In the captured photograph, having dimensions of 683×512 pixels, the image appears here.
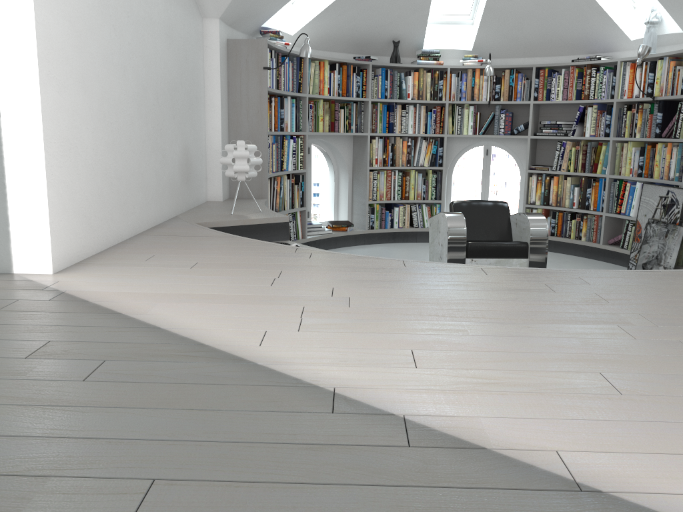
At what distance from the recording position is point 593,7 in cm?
579

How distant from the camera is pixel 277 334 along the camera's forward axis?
1.77m

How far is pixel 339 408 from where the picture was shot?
4.28 feet

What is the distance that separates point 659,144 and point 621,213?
2.54 ft

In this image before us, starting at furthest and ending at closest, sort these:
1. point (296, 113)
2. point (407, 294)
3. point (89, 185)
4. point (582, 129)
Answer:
1. point (582, 129)
2. point (296, 113)
3. point (89, 185)
4. point (407, 294)

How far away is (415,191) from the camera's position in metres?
7.00

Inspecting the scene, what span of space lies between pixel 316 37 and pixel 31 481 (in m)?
5.82

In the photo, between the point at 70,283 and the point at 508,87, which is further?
the point at 508,87

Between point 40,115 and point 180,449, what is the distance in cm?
173

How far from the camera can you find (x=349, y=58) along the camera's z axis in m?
6.75

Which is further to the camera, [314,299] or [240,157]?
[240,157]

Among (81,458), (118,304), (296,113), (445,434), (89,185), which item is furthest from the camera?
(296,113)

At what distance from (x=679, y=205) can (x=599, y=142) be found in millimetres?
1258

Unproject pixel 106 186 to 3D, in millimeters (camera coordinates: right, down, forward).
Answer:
(-1175, -260, 2953)

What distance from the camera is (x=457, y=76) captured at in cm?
704

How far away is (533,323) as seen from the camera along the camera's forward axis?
1.92 metres

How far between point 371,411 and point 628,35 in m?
5.94

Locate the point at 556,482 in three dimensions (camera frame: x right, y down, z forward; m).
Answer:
(0.38, 0.43, 1.04)

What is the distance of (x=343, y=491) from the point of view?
3.29 ft

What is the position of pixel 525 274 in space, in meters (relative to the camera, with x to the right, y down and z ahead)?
(0.81, 0.16, 2.58)

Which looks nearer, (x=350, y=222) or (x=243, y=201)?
(x=243, y=201)

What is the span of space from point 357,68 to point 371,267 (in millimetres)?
4346

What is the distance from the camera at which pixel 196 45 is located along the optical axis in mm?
4561
